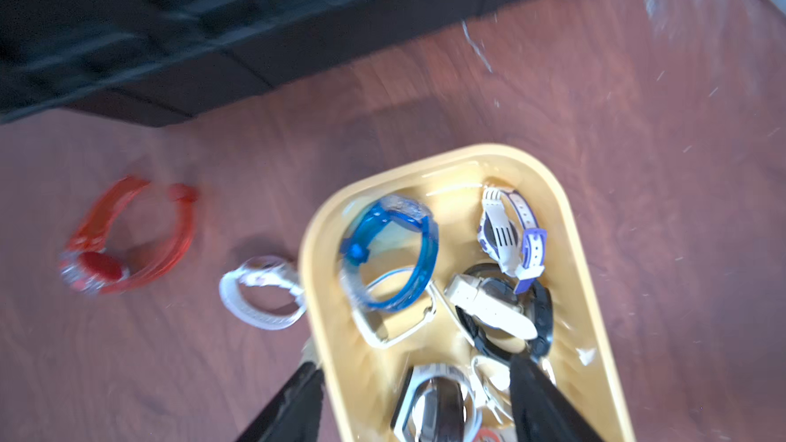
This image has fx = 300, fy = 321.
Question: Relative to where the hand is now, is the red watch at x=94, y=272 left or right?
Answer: left

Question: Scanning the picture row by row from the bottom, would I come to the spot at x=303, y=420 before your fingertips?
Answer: yes

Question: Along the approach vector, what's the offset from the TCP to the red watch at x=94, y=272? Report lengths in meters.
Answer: 0.116 meters

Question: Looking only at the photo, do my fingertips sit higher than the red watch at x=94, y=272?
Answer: no

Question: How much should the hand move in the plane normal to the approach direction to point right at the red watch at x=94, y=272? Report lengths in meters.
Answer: left: 0.249 meters, down: 0.062 meters

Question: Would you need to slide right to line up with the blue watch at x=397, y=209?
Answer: no

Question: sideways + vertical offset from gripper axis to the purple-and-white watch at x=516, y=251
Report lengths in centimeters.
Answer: right: 6.7 centimeters, down: 4.0 centimeters

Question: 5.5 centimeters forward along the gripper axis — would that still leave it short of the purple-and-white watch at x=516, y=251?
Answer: yes

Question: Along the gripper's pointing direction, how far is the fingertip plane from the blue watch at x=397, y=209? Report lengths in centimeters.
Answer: 13.0 centimeters

